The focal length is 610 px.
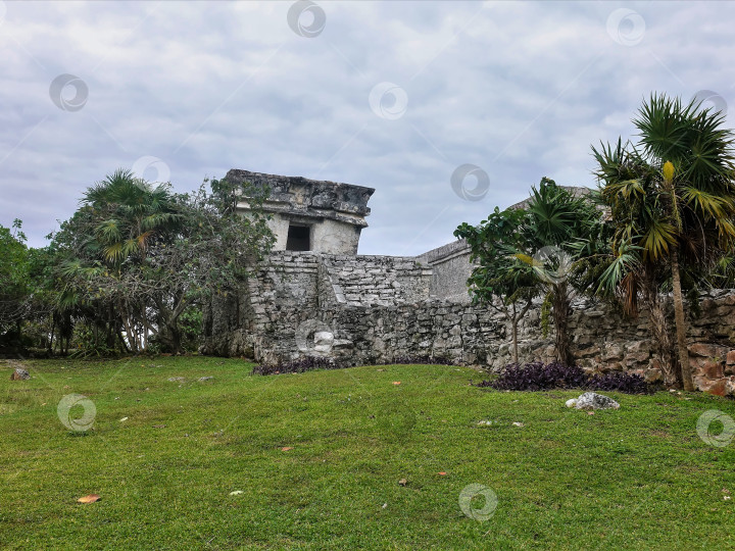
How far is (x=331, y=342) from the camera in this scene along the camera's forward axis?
1337 cm

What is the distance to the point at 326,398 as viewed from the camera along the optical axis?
863 cm

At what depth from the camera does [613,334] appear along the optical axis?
927cm

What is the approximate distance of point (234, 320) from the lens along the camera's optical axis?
17.3 metres

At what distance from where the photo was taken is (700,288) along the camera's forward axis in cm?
887

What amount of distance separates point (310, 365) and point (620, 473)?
7.98 metres

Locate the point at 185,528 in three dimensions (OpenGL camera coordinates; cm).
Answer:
(-132, -184, -443)

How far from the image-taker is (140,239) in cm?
1571

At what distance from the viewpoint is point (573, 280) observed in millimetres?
9411

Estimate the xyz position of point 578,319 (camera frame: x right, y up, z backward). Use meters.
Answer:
(3.39, -0.71, -9.75)

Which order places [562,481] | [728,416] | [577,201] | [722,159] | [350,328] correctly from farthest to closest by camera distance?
[350,328] > [577,201] > [722,159] > [728,416] > [562,481]

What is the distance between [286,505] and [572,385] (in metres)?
5.22

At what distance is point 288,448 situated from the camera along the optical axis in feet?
20.6

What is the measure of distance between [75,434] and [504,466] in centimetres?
492

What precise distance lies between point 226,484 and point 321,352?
803 centimetres

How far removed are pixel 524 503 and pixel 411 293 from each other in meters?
12.7

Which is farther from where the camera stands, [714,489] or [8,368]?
[8,368]

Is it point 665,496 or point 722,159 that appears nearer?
point 665,496

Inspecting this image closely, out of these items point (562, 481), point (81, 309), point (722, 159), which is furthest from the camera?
point (81, 309)

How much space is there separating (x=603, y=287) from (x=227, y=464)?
564 cm

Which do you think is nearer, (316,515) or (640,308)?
(316,515)

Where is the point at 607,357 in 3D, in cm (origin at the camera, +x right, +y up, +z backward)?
(363, -124, -915)

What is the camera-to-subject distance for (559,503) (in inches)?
188
